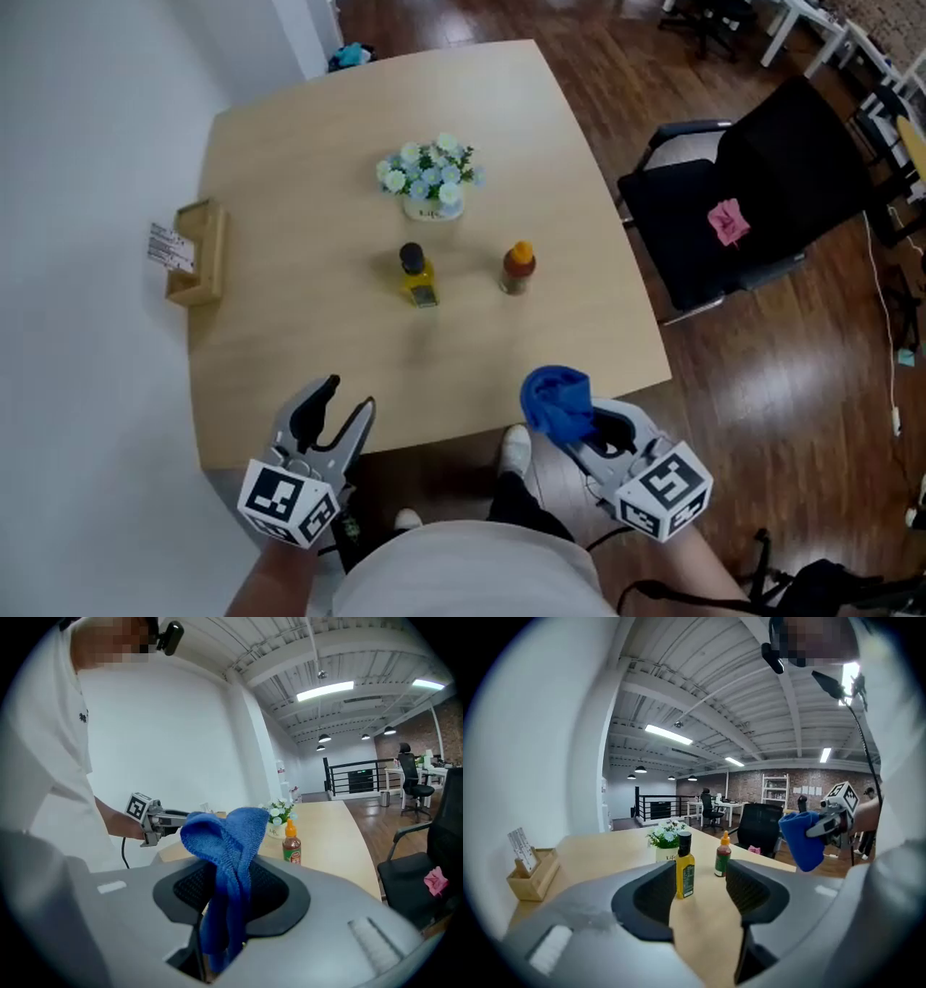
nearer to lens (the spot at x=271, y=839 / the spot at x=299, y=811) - The spot at x=271, y=839.
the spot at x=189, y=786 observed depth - 0.85 m.
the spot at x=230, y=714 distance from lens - 1.32 m.
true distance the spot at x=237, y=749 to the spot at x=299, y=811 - 1.06 m.
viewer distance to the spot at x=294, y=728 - 3.85 m.
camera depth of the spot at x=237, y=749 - 1.35 m.
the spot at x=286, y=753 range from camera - 3.44 m.
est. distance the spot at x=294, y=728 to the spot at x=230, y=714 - 4.12 m.
